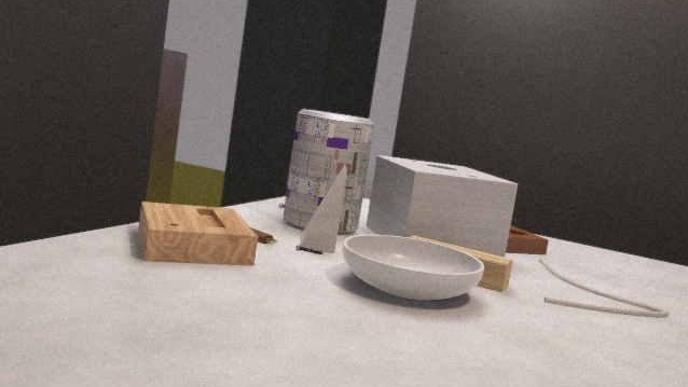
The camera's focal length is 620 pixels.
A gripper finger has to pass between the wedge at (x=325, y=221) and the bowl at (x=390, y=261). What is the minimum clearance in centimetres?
~3.7 cm

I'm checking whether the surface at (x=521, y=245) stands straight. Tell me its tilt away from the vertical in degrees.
~0°

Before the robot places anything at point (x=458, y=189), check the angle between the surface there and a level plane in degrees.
~90°

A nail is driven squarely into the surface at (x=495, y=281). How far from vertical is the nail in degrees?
~90°

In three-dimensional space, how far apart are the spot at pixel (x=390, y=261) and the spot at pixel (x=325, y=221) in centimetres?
~6.5 cm

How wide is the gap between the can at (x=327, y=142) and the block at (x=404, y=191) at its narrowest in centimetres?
~1.7 cm

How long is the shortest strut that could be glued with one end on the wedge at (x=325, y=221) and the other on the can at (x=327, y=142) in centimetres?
~1.1 cm

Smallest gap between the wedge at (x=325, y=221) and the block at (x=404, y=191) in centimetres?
~5.2 cm

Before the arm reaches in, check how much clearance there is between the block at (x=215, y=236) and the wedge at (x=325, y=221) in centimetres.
~5.0 cm

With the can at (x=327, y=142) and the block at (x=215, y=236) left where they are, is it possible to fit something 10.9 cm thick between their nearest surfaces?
no

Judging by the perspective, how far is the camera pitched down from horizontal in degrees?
~8°

